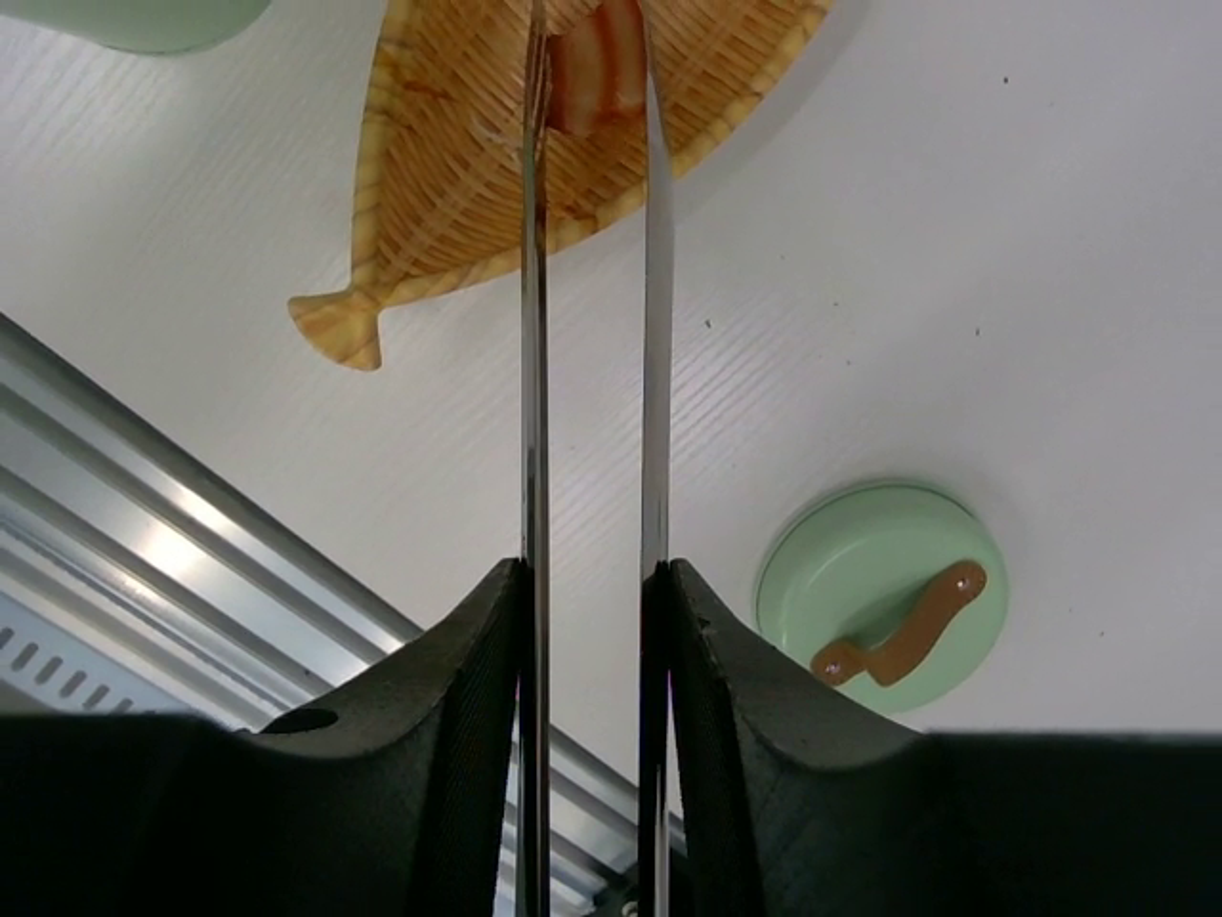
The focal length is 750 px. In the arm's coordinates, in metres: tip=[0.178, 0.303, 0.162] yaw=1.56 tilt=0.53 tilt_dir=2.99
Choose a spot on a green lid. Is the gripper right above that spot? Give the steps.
Green lid: pixel (854, 564)
Spot straight below the gripper: (565, 384)
Gap right in the image ≈ 0.117 m
Gap up in the image ≈ -0.072 m
Image right, in the arm's axes = (cos(yaw), sin(yaw)) = (cos(1.56), sin(1.56)) = (0.011, 1.000)
Image up, in the arm's axes = (-sin(yaw), cos(yaw)) = (-1.000, 0.011)
Move = gap right × image right + gap up × image up = 0.117 × (0.011, 1.000) + (-0.072) × (-1.000, 0.011) = (0.073, 0.116) m
New position = tip + move = (0.178, 0.303) + (0.073, 0.116) = (0.251, 0.419) m
Distance to move = √(0.073² + 0.116²) = 0.137 m
Lined up (within 0.02 m)? 0.137 ≥ 0.02, so no
